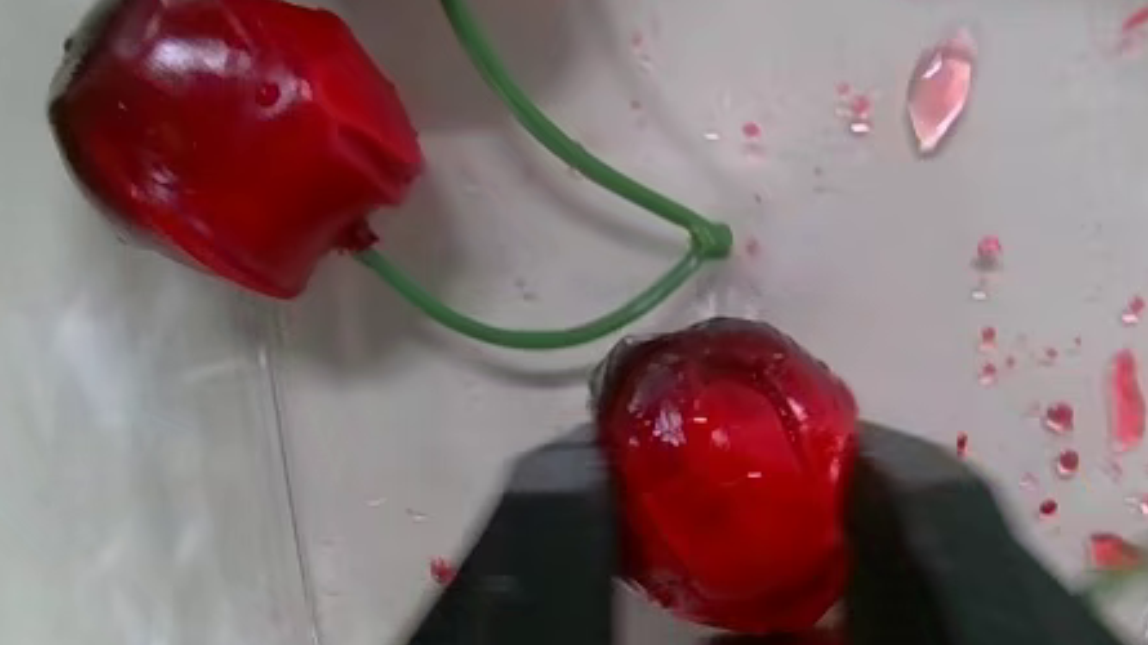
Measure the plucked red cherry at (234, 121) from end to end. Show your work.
Real span ~ 2.8 cm
Endpoints: (153, 243), (309, 9)
Span in the image = sqrt((309 - 153)**2 + (243 - 9)**2) = 281 px
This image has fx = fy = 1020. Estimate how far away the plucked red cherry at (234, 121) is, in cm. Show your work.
Depth = focal length * real span / span in the image = 1020 * 2.8 / 281 = 10.2 cm
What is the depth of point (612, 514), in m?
0.084
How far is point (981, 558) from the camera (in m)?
0.074
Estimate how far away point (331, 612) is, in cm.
12.3
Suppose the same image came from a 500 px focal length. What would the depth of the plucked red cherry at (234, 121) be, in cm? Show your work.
Depth = focal length * real span / span in the image = 500 * 2.8 / 281 = 5.0 cm
